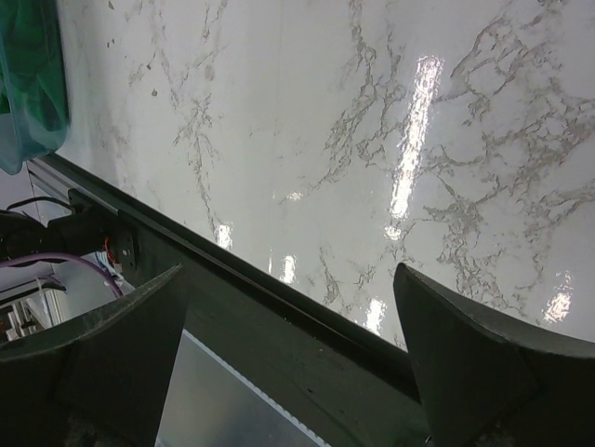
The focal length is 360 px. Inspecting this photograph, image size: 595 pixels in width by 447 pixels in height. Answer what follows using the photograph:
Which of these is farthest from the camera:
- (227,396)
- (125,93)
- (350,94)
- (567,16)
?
(227,396)

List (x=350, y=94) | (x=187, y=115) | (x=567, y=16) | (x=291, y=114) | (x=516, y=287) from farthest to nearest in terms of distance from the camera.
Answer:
(x=187, y=115), (x=291, y=114), (x=350, y=94), (x=516, y=287), (x=567, y=16)

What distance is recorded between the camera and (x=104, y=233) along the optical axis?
1.732 feet

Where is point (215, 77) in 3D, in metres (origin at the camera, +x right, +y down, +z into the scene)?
(-0.069, -0.126, 0.310)

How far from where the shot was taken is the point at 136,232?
1.601ft

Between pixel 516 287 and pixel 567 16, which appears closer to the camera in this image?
pixel 567 16

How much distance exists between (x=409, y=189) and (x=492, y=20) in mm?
98

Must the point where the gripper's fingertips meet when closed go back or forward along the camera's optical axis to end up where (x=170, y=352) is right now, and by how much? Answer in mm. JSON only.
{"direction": "back", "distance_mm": 23}

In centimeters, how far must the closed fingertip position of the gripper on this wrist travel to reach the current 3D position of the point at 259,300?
22.6

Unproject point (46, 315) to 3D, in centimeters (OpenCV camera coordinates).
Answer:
(-69.9, 25.5, 101.0)

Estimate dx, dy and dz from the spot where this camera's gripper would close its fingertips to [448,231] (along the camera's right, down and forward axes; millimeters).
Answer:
(96, -16, 73)

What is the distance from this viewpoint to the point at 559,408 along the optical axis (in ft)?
0.19

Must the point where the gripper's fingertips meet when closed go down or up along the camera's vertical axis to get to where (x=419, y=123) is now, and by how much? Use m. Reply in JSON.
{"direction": "up", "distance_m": 0.080}

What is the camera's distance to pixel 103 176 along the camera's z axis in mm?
513

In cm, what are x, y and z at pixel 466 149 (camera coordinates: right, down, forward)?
(9.5, -4.2, 20.2)

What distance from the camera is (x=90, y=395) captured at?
7.8cm

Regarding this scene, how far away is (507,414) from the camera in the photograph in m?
0.07

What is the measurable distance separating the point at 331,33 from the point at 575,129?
5.81 inches

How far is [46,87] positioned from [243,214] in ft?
1.17

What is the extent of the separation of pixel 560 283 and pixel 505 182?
0.200 ft

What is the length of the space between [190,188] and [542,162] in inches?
12.25

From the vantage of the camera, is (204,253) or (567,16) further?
(204,253)

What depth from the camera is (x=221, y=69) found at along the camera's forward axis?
302mm

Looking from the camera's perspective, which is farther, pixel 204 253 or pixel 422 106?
pixel 204 253

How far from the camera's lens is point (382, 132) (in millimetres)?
230

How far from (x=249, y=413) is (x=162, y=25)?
435mm

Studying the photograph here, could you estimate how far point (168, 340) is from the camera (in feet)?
0.41
